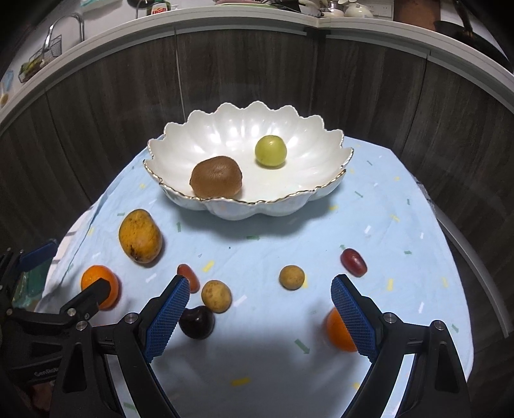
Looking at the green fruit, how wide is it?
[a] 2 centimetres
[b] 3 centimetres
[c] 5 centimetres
c
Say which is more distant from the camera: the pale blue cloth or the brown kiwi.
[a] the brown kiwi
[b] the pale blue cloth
a
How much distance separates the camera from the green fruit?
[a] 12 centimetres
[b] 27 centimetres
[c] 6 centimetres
b
